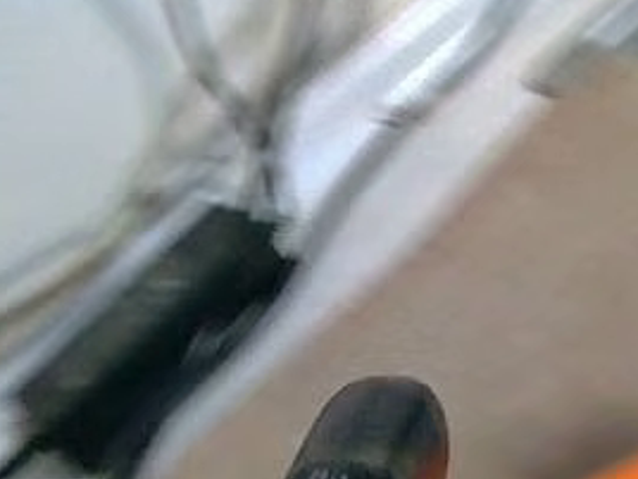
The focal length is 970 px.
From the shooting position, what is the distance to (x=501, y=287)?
1.148 ft

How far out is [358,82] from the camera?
49.7 centimetres

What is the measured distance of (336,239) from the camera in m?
0.443

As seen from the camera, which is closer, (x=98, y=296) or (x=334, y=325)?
(x=334, y=325)

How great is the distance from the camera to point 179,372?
424 millimetres

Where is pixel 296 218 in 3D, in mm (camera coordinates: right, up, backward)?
(-9, 9, -467)

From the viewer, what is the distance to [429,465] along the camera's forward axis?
0.288 feet

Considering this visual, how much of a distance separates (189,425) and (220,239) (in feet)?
0.283

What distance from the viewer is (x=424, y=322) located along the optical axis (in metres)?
0.362

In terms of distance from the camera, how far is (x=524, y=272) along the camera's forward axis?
1.142 ft

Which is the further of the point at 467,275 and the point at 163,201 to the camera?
the point at 163,201

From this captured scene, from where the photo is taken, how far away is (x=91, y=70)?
44.8 cm

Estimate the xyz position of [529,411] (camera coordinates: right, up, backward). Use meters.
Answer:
(0.067, -0.055, -0.298)

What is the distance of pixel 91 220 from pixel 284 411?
147mm

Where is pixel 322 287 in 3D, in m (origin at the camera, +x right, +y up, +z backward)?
(0.003, -0.021, -0.423)

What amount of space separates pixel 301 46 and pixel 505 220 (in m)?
0.161

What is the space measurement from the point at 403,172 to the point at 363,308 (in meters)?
0.088

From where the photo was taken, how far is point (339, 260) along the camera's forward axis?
429 mm

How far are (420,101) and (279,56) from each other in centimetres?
7.1

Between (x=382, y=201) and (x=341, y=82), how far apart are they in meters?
0.082
